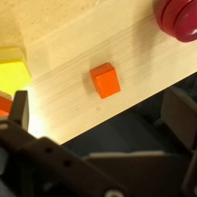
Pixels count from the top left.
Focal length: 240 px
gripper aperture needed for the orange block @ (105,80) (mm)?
31
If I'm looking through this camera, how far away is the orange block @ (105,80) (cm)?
31.1
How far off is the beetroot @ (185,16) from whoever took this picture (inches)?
10.0
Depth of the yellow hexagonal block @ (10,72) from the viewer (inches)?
10.2
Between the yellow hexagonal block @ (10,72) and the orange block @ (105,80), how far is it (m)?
0.122
